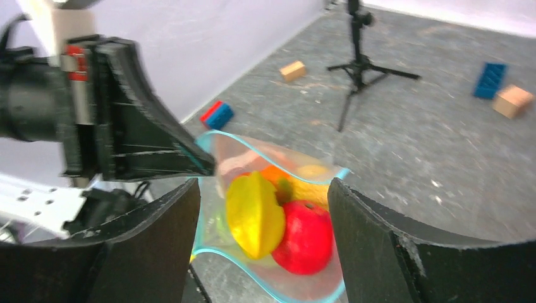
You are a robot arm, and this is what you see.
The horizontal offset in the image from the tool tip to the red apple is 0.036 m to the right.
